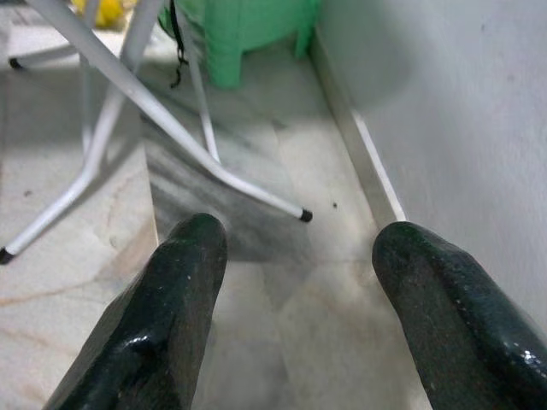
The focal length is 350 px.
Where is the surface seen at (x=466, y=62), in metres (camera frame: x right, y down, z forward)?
(0.286, -0.213, 0.525)

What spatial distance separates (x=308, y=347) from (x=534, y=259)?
1.352ft

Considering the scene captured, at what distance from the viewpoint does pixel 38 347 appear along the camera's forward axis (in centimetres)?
59.1

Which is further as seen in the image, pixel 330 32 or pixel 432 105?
pixel 330 32

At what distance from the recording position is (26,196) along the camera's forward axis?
68.9 centimetres

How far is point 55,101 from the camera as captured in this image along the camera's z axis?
80.3cm

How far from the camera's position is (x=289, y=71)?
954 mm

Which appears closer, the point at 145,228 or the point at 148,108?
the point at 148,108

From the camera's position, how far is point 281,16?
813 mm

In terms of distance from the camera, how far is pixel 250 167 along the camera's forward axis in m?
0.81

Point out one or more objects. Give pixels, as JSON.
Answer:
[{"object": "green stool", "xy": [249, 35]}]

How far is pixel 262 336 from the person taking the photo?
2.212ft

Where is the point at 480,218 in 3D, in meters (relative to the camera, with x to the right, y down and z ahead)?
(0.319, 0.024, 0.545)

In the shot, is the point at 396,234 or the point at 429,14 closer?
the point at 396,234

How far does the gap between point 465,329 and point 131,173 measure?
773mm

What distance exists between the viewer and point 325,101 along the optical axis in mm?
933

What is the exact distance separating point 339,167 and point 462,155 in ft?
1.10

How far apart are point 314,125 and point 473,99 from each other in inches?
16.64
